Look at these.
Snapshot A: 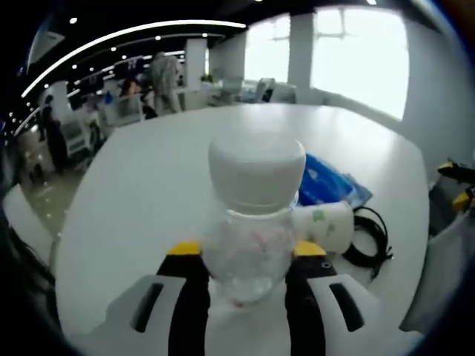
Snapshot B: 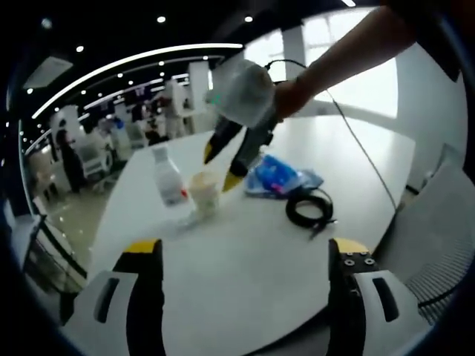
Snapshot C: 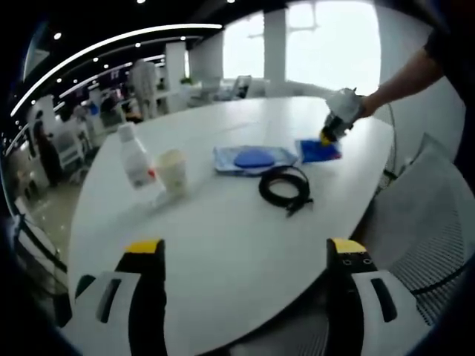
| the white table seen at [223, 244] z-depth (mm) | 231 |
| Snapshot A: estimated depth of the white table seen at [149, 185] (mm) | 296 |
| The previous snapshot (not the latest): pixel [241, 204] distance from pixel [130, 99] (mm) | 3293 |
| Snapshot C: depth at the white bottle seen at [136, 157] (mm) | 223 |
